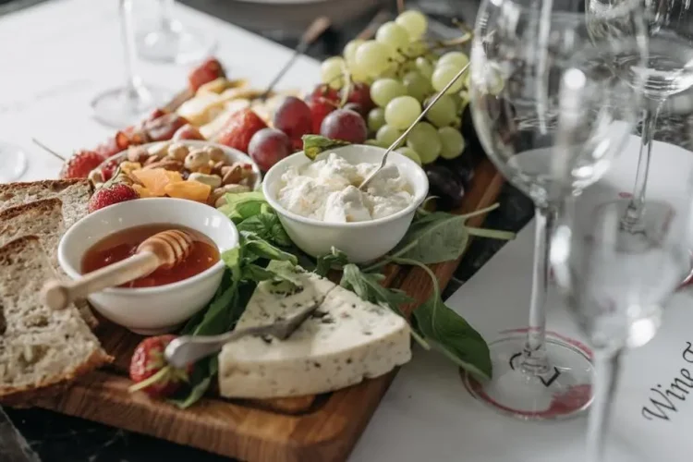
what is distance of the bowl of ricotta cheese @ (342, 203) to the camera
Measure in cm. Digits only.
78.8
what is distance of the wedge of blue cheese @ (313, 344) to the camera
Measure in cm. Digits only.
70.8
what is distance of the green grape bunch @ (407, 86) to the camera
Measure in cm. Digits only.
94.5
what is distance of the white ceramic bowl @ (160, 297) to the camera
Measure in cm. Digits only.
73.0
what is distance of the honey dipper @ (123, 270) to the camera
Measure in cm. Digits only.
72.1
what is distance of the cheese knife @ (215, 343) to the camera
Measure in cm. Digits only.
69.8
